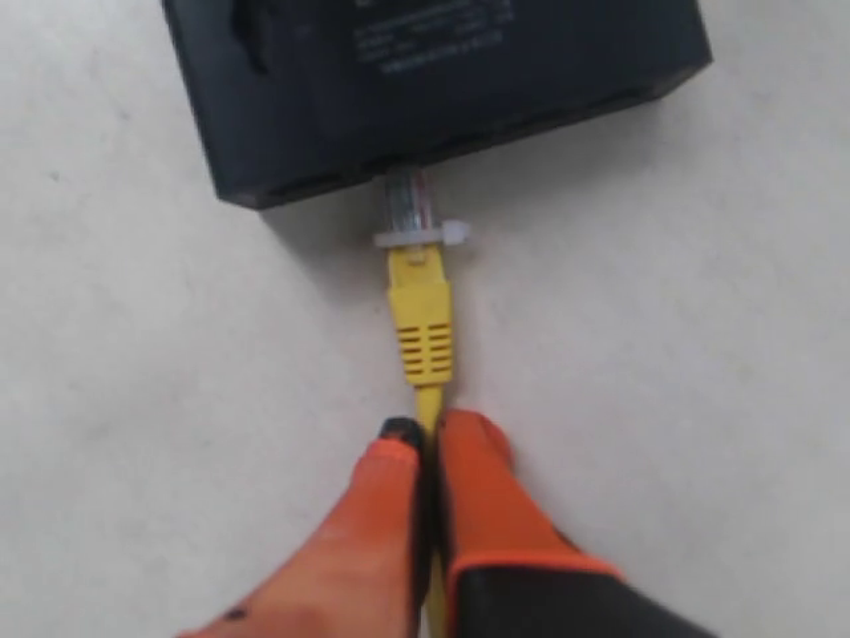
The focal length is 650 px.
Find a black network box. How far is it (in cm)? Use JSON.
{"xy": [316, 96], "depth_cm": 10.2}
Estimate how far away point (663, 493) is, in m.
0.13
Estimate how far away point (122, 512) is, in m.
0.13
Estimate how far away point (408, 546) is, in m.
0.08
